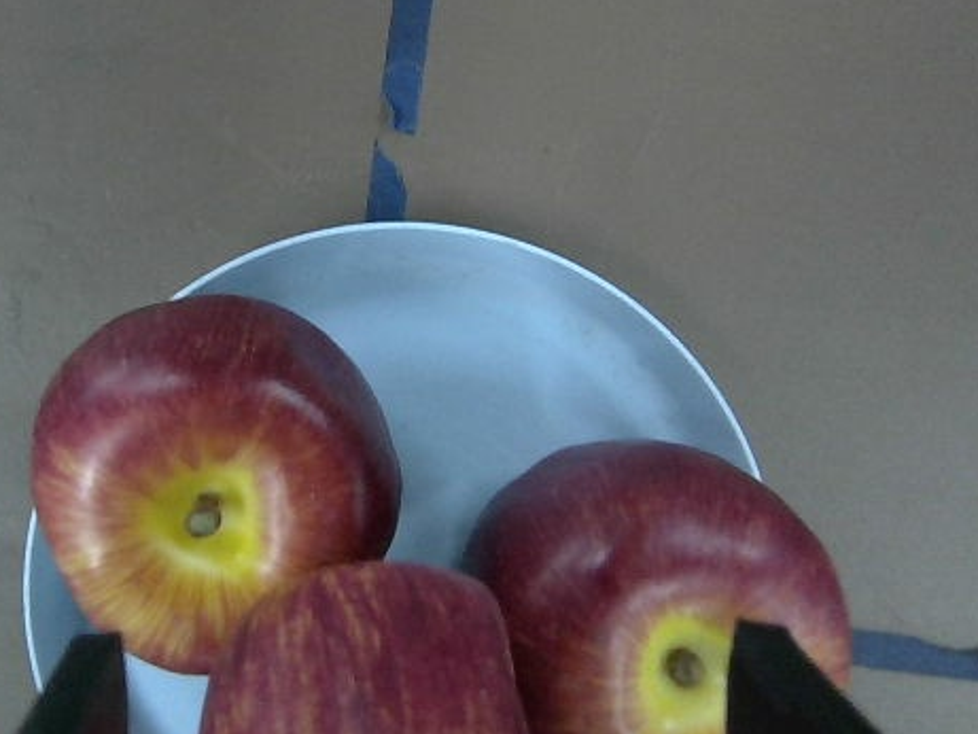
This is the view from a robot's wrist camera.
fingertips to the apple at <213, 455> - 0.053 m
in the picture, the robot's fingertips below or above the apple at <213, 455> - below
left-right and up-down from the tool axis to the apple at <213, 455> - left by 0.037 m, up by 0.026 m
